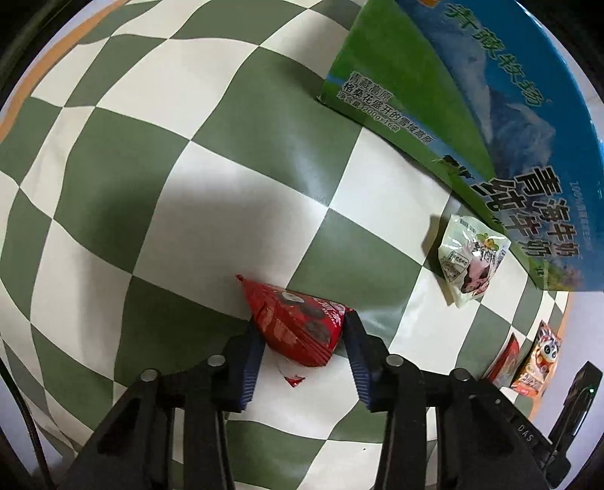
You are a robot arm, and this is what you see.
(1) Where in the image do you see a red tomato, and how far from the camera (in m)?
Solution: I can't tell, because I don't see any red tomato.
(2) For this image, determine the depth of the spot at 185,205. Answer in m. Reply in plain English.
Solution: Somewhere near 0.098m.
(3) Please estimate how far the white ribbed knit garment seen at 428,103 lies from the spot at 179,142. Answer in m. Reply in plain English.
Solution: I can't answer that: there isn't a white ribbed knit garment in the photo.
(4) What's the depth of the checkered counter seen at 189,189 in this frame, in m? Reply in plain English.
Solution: Roughly 0.098m.
